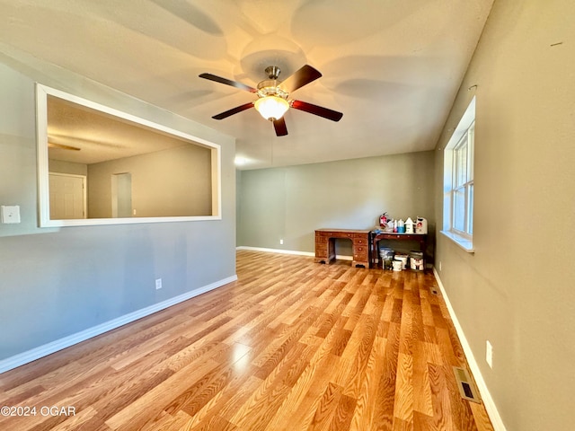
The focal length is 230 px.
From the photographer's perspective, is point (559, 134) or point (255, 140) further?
point (255, 140)

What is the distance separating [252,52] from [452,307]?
305 cm

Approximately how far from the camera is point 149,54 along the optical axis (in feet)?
5.81

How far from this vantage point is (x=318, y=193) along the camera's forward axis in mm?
5707

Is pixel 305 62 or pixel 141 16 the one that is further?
pixel 305 62

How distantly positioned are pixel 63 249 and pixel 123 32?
70.2 inches

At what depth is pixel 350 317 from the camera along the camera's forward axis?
249 cm

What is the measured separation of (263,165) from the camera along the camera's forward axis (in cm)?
605

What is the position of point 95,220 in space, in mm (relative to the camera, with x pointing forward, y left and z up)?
(2211, 1827, -47)

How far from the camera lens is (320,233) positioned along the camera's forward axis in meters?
5.07

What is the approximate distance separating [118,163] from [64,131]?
1776 mm

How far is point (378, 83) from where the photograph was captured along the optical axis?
217cm

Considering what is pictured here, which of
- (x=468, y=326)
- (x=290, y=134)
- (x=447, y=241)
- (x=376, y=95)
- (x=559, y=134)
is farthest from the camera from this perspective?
(x=290, y=134)

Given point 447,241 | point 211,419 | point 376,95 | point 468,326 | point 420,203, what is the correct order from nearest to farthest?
point 211,419
point 468,326
point 376,95
point 447,241
point 420,203

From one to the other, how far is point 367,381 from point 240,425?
0.85 meters

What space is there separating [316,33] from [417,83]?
1193 mm

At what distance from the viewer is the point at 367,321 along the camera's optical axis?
2.41 m

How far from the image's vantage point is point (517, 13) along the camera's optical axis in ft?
3.46

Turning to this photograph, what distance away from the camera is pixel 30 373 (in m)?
1.67

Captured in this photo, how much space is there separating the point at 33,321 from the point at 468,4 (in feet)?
12.2

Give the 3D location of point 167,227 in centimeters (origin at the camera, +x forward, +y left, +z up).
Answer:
(286, 148, -15)

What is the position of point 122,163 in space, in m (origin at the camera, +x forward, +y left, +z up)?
(5.11, 3.63, 1.14)

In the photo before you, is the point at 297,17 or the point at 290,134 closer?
the point at 297,17
